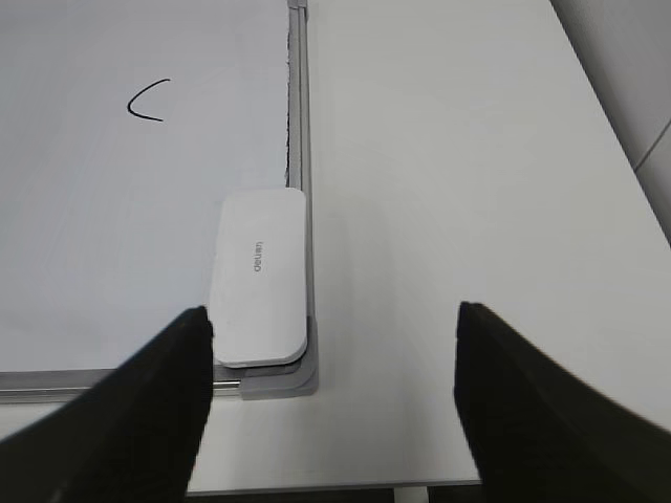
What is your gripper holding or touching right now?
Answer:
Your view shows the gripper open, with nothing held between its fingers.
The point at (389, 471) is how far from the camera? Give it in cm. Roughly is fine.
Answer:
30
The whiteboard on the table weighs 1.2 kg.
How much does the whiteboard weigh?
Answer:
1.2 kg
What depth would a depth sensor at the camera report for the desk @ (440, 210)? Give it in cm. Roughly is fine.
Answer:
41
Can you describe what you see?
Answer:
A framed whiteboard with a short curved black mark on it lies on a white table, with a white rounded rectangular object resting on its lower right corner and two dark gripper fingers at the bottom of the view.
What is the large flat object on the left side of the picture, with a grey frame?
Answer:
A whiteboard
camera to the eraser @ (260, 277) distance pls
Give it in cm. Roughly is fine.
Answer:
34
